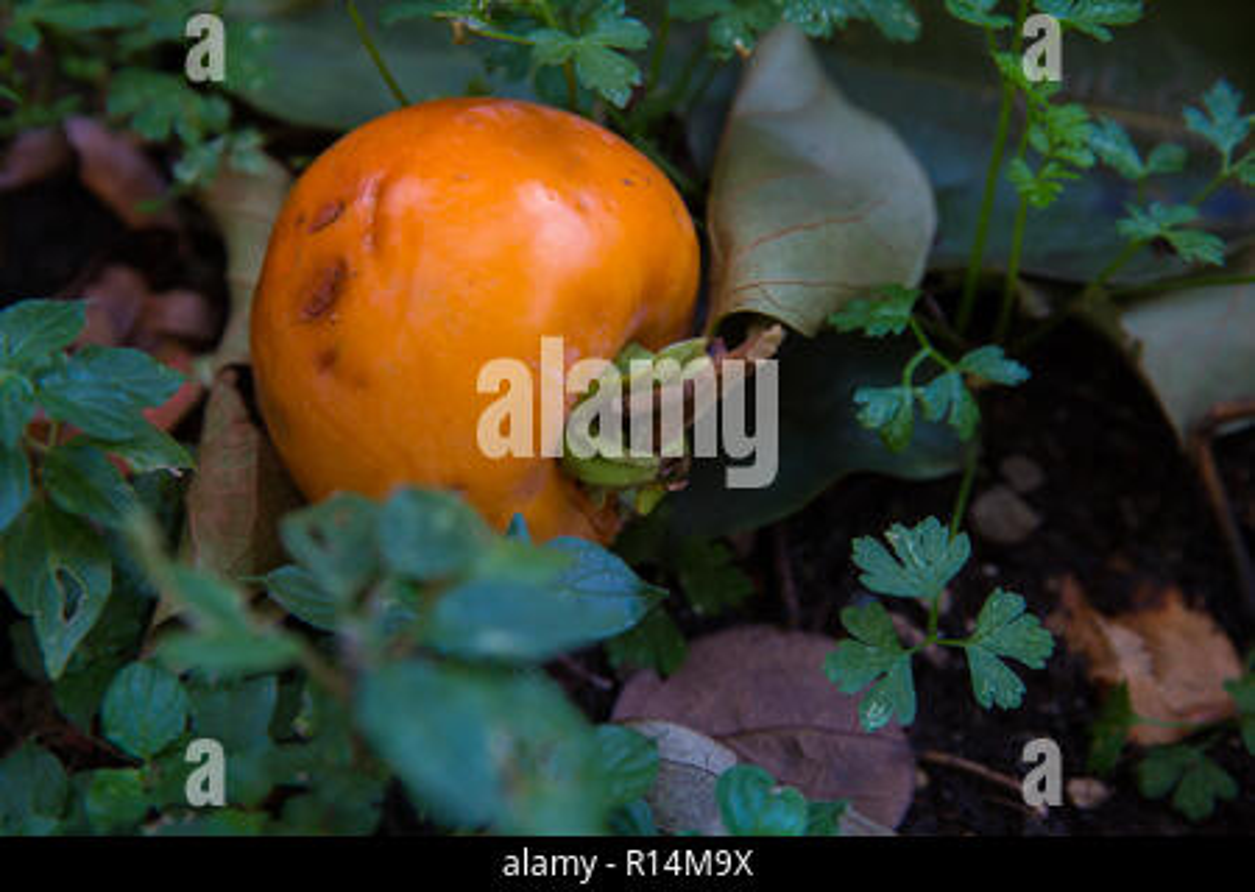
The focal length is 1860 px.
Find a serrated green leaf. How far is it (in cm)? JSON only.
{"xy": [874, 667], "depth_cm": 28.5}
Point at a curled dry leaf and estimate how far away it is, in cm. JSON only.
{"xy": [230, 422], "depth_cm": 31.8}
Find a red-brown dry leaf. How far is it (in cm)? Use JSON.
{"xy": [782, 717], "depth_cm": 32.0}
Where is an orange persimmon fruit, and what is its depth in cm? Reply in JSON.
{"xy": [458, 294], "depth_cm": 27.5}
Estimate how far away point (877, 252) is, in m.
0.327
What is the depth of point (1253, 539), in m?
0.353
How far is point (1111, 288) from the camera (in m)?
0.343
